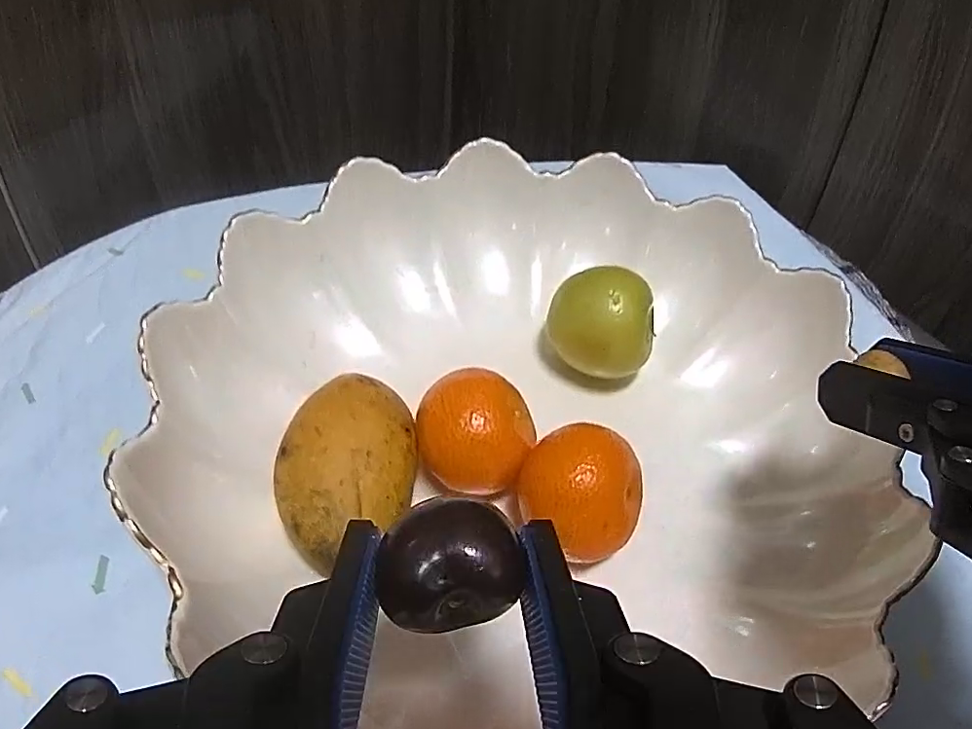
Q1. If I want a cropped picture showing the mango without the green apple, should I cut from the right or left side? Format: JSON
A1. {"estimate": "right"}

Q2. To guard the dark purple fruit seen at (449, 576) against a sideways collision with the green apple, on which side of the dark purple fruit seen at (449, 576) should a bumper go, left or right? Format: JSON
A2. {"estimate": "right"}

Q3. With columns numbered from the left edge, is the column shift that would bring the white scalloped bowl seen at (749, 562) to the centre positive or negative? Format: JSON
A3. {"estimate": "negative"}

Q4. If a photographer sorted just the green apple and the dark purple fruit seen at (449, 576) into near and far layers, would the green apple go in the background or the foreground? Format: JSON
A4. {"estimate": "the background"}

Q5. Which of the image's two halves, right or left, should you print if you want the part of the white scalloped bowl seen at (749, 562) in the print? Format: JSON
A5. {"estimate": "right"}

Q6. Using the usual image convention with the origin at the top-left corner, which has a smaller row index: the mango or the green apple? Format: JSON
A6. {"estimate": "the green apple"}

